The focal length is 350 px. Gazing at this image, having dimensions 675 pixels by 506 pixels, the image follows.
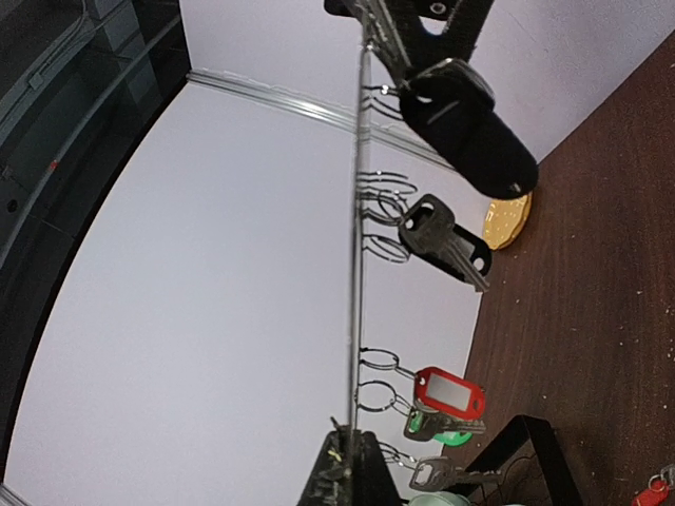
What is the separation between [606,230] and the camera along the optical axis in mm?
428

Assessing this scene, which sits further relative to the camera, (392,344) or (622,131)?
(392,344)

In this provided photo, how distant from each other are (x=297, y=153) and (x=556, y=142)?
62.4cm

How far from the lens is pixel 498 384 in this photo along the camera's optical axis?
58.4 cm

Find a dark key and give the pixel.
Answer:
(448, 238)

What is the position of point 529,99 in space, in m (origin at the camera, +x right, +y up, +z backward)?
(0.380, 0.340, -0.620)

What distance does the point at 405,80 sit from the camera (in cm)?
8.4

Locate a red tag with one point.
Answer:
(448,392)

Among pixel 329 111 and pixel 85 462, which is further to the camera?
pixel 329 111

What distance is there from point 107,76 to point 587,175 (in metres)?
2.97

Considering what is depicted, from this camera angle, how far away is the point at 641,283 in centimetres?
33.2

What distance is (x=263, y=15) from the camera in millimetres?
630

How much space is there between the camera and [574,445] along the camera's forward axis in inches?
13.53

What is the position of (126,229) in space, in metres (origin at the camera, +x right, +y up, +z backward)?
(-0.514, 0.079, -0.712)

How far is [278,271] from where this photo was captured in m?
0.75

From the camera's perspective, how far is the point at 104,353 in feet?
2.04

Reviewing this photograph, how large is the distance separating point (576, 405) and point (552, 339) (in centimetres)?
12.8

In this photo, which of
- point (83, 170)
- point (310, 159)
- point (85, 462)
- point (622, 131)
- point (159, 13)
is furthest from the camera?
point (83, 170)

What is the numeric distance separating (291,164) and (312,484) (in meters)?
0.83
